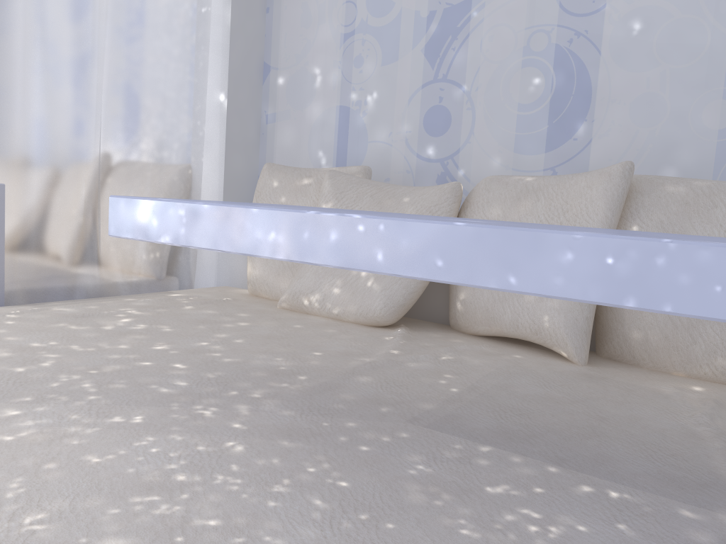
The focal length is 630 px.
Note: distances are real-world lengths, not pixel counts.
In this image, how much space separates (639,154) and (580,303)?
60 cm

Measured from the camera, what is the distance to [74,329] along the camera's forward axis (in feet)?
5.15

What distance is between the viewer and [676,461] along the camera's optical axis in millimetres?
969

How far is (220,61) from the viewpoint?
254 centimetres

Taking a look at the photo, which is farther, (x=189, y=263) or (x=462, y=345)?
(x=189, y=263)

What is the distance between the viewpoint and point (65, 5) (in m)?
2.03

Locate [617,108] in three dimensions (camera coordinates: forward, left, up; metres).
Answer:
(1.90, -0.77, 0.49)

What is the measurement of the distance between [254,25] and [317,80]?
1.25 feet

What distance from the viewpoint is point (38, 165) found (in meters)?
2.00

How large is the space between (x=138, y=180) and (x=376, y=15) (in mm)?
1074

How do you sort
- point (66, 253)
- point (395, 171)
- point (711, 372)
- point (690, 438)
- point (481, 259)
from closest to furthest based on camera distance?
1. point (481, 259)
2. point (690, 438)
3. point (711, 372)
4. point (66, 253)
5. point (395, 171)

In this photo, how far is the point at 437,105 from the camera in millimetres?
2232

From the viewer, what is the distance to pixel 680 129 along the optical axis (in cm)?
181

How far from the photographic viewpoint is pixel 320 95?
2.52m

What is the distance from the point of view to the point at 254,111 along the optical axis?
2.67m

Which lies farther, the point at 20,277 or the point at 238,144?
the point at 238,144

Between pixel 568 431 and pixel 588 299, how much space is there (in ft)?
1.80

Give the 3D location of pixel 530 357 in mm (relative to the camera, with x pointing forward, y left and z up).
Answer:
(1570, -419, -213)

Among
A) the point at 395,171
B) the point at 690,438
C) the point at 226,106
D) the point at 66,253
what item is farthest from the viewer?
the point at 226,106

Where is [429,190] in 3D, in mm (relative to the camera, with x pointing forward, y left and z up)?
(1948, -205, 254)

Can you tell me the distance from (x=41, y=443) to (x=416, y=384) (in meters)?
0.69

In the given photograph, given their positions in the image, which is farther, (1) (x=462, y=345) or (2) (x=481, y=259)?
(1) (x=462, y=345)

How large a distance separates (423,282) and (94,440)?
1.12 meters
